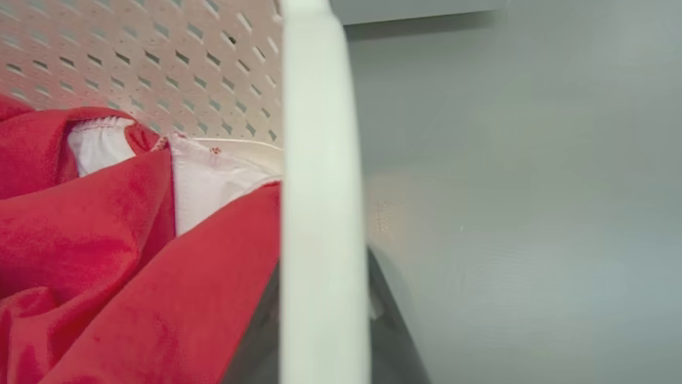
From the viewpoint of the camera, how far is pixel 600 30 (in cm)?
26.3

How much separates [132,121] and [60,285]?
78 millimetres

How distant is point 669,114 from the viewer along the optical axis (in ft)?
0.813

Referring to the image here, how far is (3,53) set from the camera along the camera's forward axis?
0.200 m

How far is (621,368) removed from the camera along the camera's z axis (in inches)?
8.24

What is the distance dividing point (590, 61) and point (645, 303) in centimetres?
12.8

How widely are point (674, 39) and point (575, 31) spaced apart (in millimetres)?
52

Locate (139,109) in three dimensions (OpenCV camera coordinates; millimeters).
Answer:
(-89, -36, 219)

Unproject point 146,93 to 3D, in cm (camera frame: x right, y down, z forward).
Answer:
(-8.2, -4.1, 21.0)

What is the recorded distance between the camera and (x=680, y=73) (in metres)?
0.252

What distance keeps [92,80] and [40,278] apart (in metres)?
0.086

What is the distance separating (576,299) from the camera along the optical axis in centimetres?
22.1

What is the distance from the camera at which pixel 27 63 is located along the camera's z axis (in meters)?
0.206

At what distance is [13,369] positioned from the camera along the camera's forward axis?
16.5cm

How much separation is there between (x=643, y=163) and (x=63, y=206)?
0.879 feet

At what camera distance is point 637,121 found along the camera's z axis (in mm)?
250

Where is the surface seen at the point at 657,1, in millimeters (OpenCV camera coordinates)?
(169, -101, 263)
